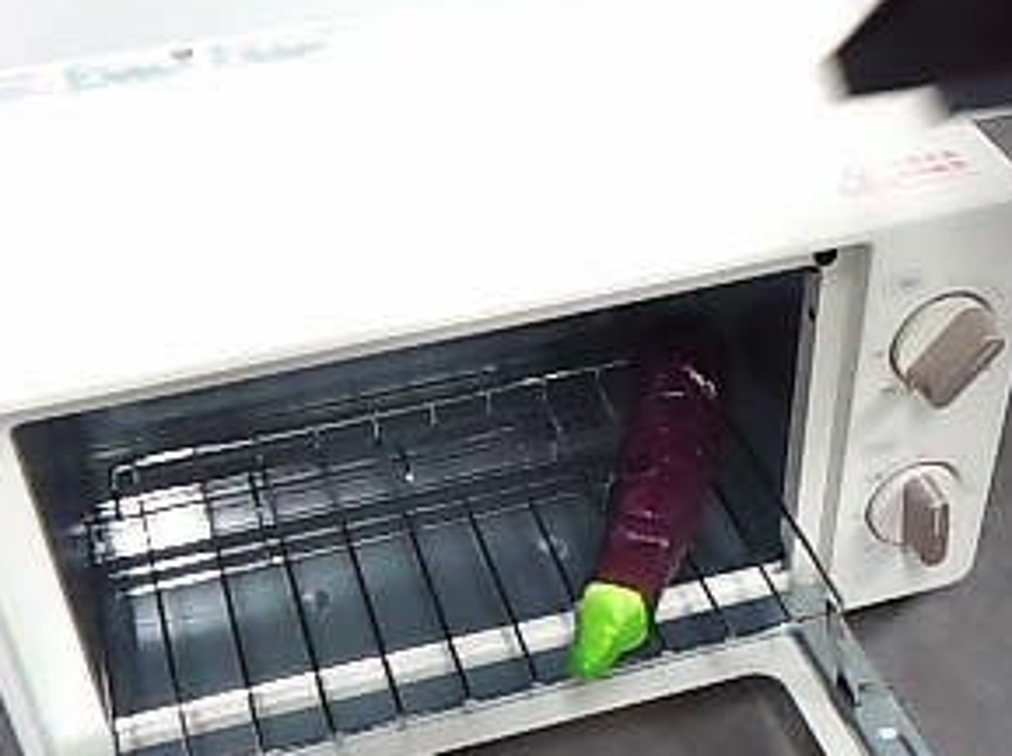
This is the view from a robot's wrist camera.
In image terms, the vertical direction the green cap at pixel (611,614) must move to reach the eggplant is up.
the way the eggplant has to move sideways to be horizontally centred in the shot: left.
